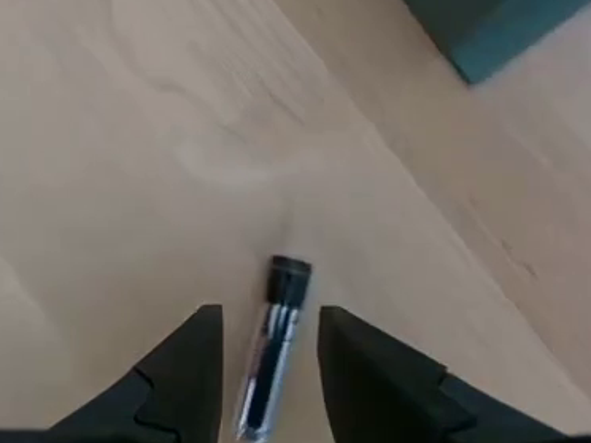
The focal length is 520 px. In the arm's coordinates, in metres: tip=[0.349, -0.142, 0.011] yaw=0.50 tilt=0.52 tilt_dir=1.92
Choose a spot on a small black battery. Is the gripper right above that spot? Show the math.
Small black battery: at (274, 340)
Going straight down, the gripper lands at: (269, 320)
Gap right in the image ≈ 0.001 m
Gap up in the image ≈ -0.005 m
Image right, in the arm's axes = (cos(yaw), sin(yaw)) = (cos(0.50), sin(0.50)) = (0.878, 0.479)
Image up, in the arm's axes = (-sin(yaw), cos(yaw)) = (-0.479, 0.878)
Move = gap right × image right + gap up × image up = 0.001 × (0.878, 0.479) + (-0.005) × (-0.479, 0.878) = (0.003, -0.004) m
Goal = tip + move = (0.349, -0.142) + (0.003, -0.004) = (0.352, -0.146) m
Length of the move = √(0.003² + (-0.004)²) = 0.005 m
Lined up (within 0.02 m)? 0.005 < 0.02, so yes
